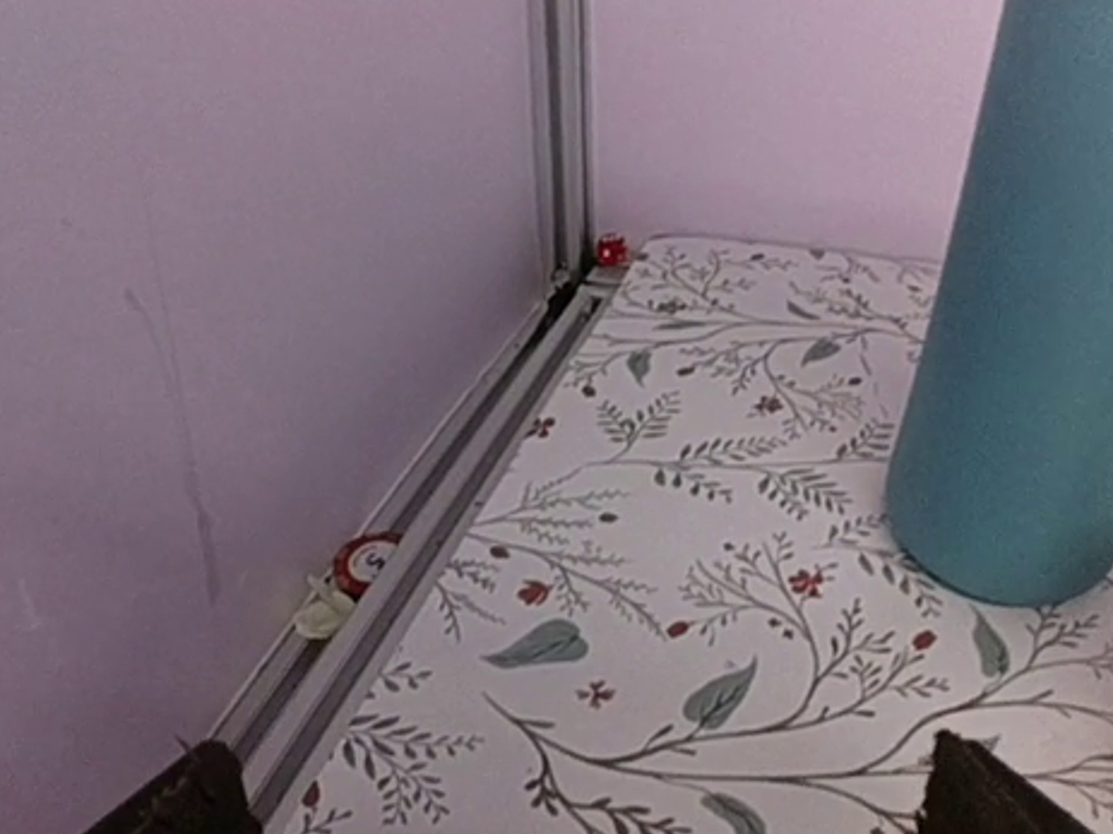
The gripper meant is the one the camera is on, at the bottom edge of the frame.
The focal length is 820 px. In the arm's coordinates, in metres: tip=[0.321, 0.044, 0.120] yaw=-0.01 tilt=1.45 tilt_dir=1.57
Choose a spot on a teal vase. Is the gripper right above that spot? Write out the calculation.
Teal vase: at (1085, 234)
Where the gripper would land: below the image
Gap right in the image ≈ 0.135 m
Gap up in the image ≈ 0.131 m
Image right, in the arm's axes = (cos(yaw), sin(yaw)) = (cos(-0.01), sin(-0.01)) = (1.000, -0.010)
Image up, in the arm's axes = (-sin(yaw), cos(yaw)) = (0.010, 1.000)
Move = gap right · image right + gap up · image up = 0.135 · (1.000, -0.010) + 0.131 · (0.010, 1.000) = (0.136, 0.130) m
Goal = tip + move = (0.321, 0.044) + (0.136, 0.130) = (0.457, 0.174) m
Distance to move = √(0.136² + 0.130²) = 0.188 m
Lined up (within 0.02 m)? 0.188 ≥ 0.02, so no
